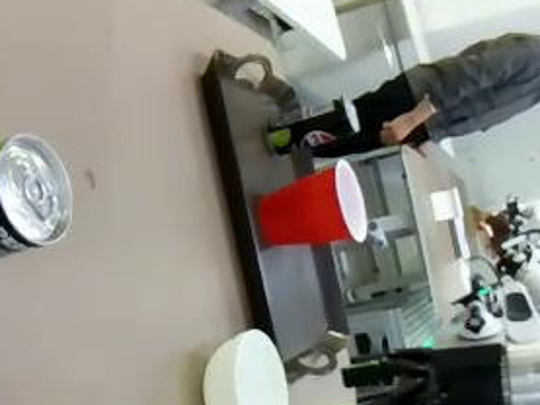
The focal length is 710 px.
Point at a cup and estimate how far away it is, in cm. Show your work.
Pixel: (320, 209)
Edge pixels: (299, 180), (323, 244)
Size in the image = sqrt((323 - 299)^2 + (244 - 180)^2) = 68 px
True size: about 7.8 cm
Distance from the camera = focal length * true size / size in the image = 710 * 7.8 / 68 = 81.4 cm
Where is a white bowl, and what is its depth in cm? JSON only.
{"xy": [246, 378], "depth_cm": 61.7}
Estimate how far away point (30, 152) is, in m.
0.302
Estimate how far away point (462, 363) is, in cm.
60.0
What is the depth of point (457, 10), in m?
3.593
